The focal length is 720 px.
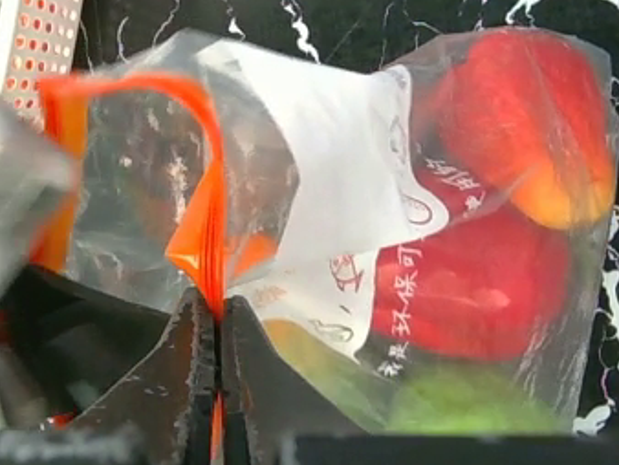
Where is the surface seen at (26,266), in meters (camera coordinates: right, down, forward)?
(-0.087, 0.010, 0.212)

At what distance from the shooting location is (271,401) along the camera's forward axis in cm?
9.0

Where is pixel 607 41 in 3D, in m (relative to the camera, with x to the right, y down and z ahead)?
(0.133, -0.087, 0.338)

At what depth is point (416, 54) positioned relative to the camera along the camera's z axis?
35.8 centimetres

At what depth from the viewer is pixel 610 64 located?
337mm

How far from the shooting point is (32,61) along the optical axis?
1.250 ft

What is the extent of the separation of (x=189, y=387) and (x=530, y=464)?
0.07m

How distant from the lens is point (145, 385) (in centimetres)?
9.4

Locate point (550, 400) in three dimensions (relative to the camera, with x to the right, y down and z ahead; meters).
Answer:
(0.104, 0.073, 0.328)

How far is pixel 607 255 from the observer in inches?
13.28

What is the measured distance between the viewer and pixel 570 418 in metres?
0.34

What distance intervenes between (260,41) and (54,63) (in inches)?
4.87

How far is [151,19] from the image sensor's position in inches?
16.54

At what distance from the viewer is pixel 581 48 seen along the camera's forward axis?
33.4 cm
